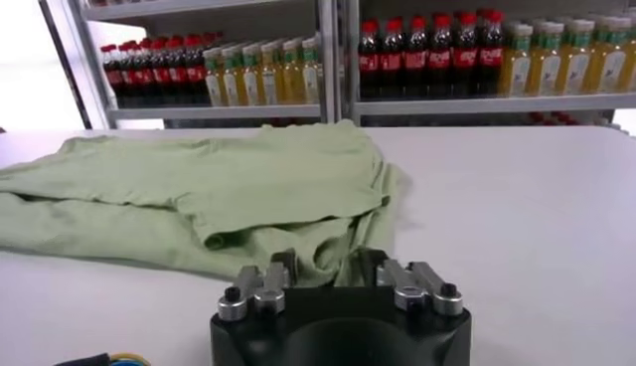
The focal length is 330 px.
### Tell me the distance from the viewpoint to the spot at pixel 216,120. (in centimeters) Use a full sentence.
The estimated depth of the spot at pixel 216,120 from the camera is 142.6 cm.

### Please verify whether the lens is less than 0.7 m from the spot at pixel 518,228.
Yes.

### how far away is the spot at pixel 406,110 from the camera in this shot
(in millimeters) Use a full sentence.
The range from the camera to the spot at pixel 406,110 is 1032 mm.

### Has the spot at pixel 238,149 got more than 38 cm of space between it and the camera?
Yes.

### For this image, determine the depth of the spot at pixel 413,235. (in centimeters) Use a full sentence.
The range from the camera to the spot at pixel 413,235 is 28.1 cm.

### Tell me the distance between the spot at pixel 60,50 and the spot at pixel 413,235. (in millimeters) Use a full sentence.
The distance separating the spot at pixel 60,50 and the spot at pixel 413,235 is roughly 1423 mm.

